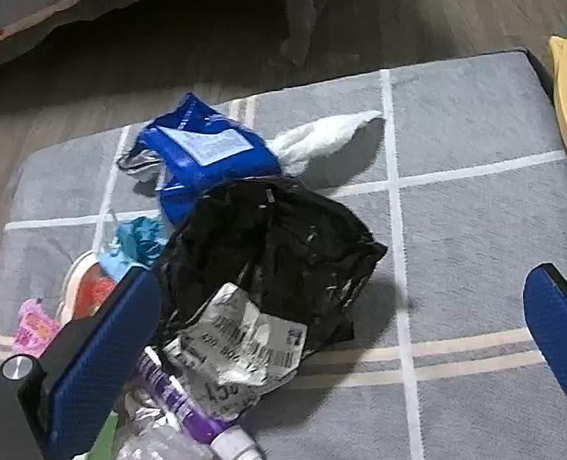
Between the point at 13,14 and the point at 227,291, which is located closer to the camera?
the point at 227,291

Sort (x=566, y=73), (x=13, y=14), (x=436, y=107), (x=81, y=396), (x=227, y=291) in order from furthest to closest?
(x=13, y=14), (x=436, y=107), (x=566, y=73), (x=227, y=291), (x=81, y=396)

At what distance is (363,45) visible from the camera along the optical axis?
69.0cm

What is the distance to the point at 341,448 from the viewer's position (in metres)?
0.246

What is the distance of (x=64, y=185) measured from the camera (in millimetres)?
412

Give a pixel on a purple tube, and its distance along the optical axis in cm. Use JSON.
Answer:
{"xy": [194, 410], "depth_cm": 25.4}

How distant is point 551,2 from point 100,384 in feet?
2.783

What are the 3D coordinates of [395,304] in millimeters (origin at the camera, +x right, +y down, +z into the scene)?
(68, 48, 274)

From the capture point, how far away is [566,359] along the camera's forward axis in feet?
0.265

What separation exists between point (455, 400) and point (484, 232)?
109mm

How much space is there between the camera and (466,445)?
0.729ft

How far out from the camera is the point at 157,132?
1.079ft

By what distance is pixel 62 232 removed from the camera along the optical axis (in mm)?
388

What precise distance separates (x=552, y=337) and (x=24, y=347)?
348mm

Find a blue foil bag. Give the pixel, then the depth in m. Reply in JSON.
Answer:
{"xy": [201, 150], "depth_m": 0.277}

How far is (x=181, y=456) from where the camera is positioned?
0.727 ft

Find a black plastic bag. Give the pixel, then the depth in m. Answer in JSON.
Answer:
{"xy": [267, 249], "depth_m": 0.237}

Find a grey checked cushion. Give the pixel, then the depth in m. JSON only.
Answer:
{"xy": [480, 241], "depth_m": 0.270}

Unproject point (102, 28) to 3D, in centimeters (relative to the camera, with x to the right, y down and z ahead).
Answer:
(-46.0, -46.9, 96.6)

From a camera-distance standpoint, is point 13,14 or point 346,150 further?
point 13,14

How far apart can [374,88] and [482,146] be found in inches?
4.03
